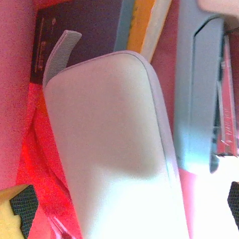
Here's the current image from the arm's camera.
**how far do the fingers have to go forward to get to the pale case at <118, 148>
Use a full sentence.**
The approach depth from the fingertips to the pale case at <118, 148> is about 1.7 inches.

